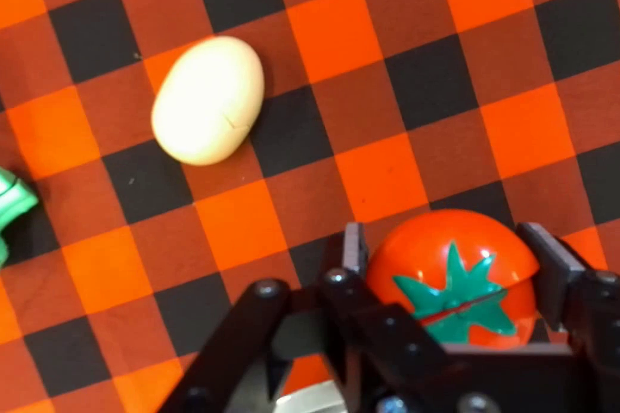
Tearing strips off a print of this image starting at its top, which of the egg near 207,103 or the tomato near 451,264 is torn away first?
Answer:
the egg
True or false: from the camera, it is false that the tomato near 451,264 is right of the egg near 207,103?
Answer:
false
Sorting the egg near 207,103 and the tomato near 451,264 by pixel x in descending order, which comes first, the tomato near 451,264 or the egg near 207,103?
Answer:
the tomato
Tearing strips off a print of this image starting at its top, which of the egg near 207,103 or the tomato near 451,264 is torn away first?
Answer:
the egg
